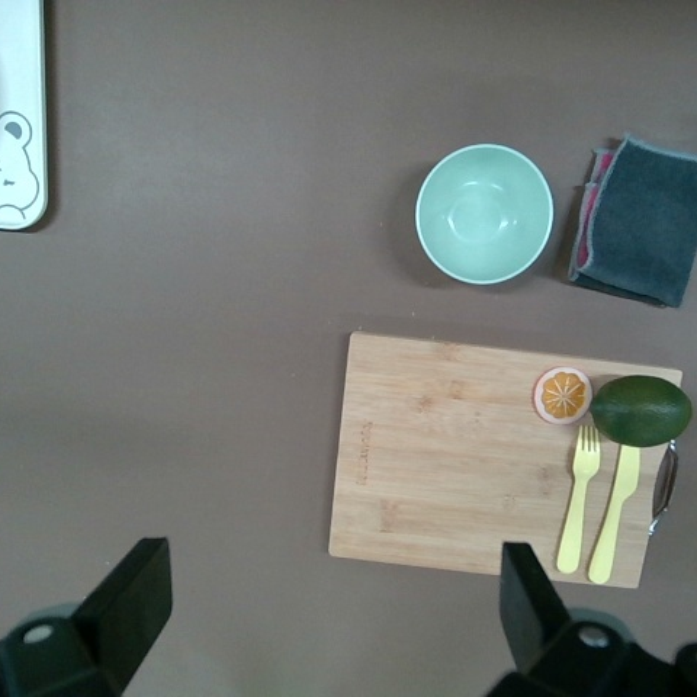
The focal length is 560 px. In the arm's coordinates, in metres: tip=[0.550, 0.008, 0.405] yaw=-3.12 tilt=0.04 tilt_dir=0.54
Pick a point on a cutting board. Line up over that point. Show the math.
Cutting board: pixel (453, 471)
Going straight down, the gripper lands at: (377, 357)
Gap right in the picture ≈ 0.075 m
Gap up in the picture ≈ -0.119 m
Picture right, in the arm's axes = (cos(yaw), sin(yaw)) = (cos(-3.12), sin(-3.12)) = (-1.000, -0.022)
Picture up, in the arm's axes = (-sin(yaw), cos(yaw)) = (0.022, -1.000)
Move = gap right × picture right + gap up × picture up = 0.075 × (-1.000, -0.022) + (-0.119) × (0.022, -1.000) = (-0.078, 0.117) m
Target = tip + move = (0.550, 0.008) + (-0.078, 0.117) = (0.472, 0.125) m
Length of the move = √((-0.078)² + 0.117²) = 0.141 m
Lined up to begin with (within 0.02 m)? 0.141 ≥ 0.02, so no
